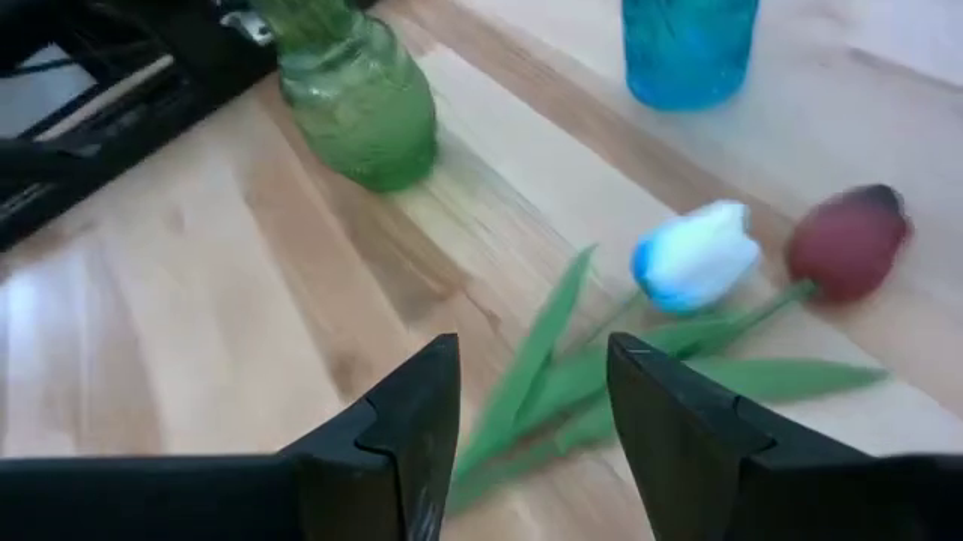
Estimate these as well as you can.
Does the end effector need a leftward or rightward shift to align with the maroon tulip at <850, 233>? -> right
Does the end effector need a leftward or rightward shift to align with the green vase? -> left
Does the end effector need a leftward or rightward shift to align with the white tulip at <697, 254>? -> right
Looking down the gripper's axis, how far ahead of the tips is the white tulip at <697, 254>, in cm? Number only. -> 6.9
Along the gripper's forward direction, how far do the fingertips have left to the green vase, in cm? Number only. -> 14.6
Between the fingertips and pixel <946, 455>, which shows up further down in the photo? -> pixel <946, 455>
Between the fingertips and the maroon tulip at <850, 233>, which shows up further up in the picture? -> the maroon tulip at <850, 233>
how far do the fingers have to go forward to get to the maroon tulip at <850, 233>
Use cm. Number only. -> 6.9
